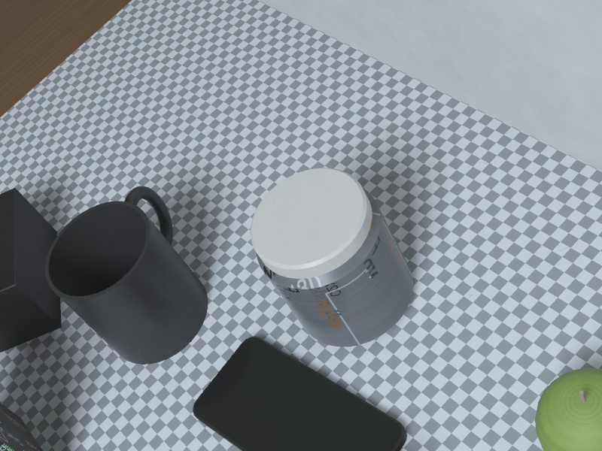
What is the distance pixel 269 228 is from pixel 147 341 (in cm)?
15.0

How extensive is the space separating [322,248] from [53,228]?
0.343 meters

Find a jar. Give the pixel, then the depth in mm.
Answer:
(332, 257), 632 mm

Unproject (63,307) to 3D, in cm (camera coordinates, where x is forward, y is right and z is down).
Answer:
(83.7, -19.8, 6.9)

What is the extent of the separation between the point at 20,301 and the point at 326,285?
11.00 inches

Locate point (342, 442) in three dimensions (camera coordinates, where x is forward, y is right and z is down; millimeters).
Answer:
(660, 27, 143)

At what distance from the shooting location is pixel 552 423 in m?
0.568

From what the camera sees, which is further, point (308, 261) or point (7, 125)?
point (7, 125)

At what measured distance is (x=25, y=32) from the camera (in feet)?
9.116

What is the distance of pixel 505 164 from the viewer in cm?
75.6

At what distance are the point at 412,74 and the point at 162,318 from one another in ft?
0.969

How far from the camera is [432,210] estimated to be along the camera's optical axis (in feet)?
2.478

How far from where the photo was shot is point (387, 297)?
68.1 centimetres

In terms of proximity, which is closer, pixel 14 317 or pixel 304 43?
pixel 14 317

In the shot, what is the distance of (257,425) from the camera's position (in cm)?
69.1

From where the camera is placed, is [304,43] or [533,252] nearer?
[533,252]

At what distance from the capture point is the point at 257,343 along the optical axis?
733 millimetres

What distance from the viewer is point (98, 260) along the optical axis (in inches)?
30.76

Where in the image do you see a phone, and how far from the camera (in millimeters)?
[290,407], 691 millimeters
